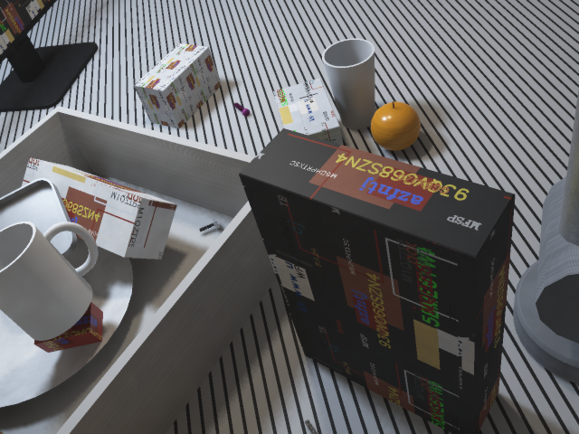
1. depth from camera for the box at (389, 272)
Roughly 41.2cm.
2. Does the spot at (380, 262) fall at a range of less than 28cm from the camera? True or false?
False.
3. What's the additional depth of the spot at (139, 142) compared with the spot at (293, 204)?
Roughly 35.7cm.
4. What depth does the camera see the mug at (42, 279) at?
Roughly 59.2cm.
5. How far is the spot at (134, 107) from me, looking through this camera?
Roughly 104.2cm.
